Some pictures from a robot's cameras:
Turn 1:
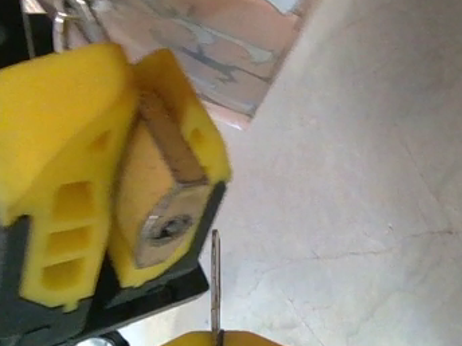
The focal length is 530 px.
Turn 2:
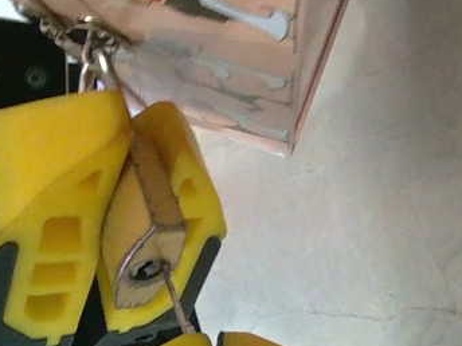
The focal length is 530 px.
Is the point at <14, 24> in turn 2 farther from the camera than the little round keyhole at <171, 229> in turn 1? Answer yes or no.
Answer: Yes
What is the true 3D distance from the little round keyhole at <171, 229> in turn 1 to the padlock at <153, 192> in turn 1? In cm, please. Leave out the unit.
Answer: 1.4
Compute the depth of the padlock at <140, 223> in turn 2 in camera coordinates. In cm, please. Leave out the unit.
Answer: 10.4
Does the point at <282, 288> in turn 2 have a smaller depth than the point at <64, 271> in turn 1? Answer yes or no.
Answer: No
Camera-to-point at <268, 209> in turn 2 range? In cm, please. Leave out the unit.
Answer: 35.6
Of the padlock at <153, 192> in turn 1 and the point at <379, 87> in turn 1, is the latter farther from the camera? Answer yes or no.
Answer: Yes
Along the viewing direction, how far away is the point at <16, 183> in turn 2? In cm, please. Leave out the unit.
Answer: 10.7
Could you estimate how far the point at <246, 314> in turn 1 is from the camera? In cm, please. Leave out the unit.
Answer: 37.5
